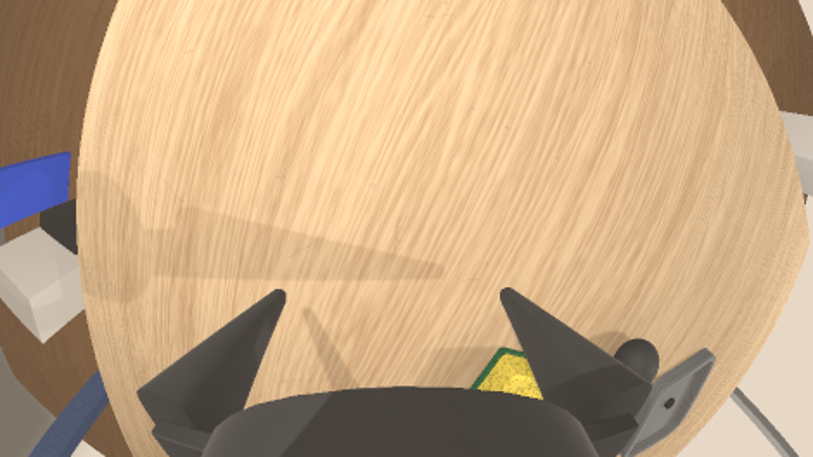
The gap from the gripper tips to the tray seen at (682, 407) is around 44.5 centimeters.
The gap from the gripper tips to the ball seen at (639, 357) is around 18.1 centimeters.
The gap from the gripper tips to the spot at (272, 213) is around 7.1 centimeters.
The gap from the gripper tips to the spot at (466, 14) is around 13.7 centimeters.
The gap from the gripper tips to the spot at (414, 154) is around 6.5 centimeters.
